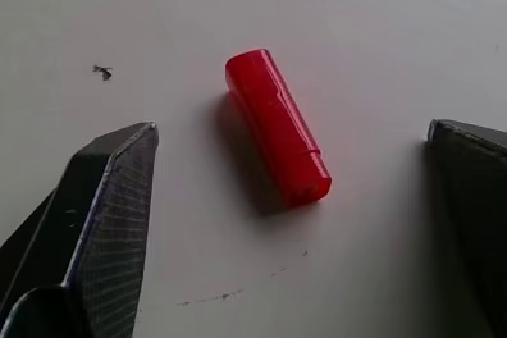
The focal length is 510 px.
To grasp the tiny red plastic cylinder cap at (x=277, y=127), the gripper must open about 1.0 centimeters.
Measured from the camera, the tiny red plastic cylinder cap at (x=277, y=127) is 9.7 centimeters away.
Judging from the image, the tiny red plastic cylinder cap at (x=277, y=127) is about 3.3 centimeters long.
